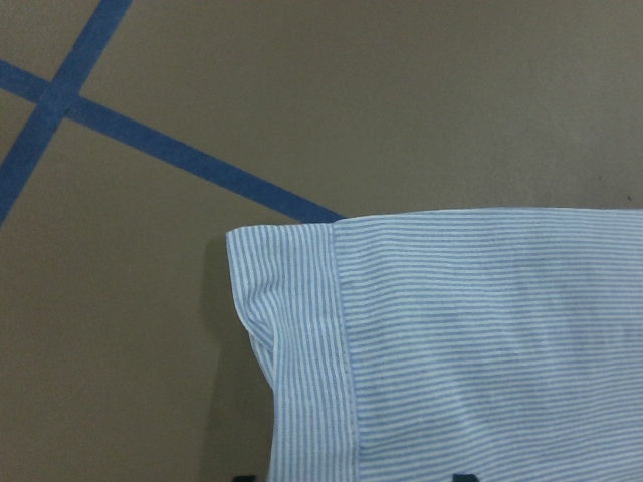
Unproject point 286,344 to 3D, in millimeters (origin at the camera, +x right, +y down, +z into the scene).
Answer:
(-13, 36, 167)

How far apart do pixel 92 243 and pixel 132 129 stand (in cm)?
4.6

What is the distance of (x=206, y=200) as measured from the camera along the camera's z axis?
181 millimetres

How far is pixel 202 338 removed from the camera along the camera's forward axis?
0.564ft

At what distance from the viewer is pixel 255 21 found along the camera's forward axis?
200 mm

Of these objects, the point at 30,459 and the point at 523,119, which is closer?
the point at 30,459

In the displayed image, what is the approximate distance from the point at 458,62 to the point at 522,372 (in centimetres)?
14.6

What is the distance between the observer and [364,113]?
0.678 feet

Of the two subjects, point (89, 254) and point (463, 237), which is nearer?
point (89, 254)

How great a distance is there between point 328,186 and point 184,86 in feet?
0.23

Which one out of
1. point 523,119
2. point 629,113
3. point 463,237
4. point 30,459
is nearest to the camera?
point 30,459

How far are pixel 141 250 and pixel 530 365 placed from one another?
168mm

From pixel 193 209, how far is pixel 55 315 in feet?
0.20

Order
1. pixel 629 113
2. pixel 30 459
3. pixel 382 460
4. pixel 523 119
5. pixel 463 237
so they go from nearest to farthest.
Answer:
1. pixel 30 459
2. pixel 382 460
3. pixel 463 237
4. pixel 523 119
5. pixel 629 113

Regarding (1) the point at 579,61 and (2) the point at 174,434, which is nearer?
(2) the point at 174,434

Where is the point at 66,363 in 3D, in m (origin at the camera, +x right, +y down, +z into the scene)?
(-0.087, 0.041, 0.158)

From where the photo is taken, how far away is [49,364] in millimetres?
157

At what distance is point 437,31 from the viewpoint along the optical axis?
22.5cm

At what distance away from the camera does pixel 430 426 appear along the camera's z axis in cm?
18.2

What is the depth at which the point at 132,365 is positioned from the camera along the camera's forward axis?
0.537 feet

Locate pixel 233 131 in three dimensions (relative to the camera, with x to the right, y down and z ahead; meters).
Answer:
(-0.036, -0.046, 0.189)

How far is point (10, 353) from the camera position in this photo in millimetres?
154

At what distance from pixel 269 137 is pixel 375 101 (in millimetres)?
52
